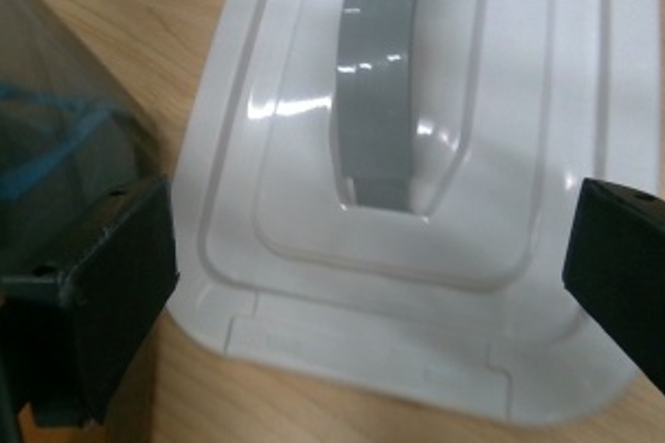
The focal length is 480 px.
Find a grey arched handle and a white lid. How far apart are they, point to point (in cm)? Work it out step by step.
Grey arched handle: pixel (378, 7), depth ≈ 15.2 cm
White lid: pixel (411, 305), depth ≈ 16.6 cm
Offset across the image ≈ 10.0 cm
Depth offset = 16.6 − 15.2 = 1.4 cm
Distance = √(offset across the image² + depth offset²) = √(10.0² + 1.4²) = 10.1 cm
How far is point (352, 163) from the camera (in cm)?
16.0
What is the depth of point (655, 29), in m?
0.169
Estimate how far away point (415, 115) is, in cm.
18.8
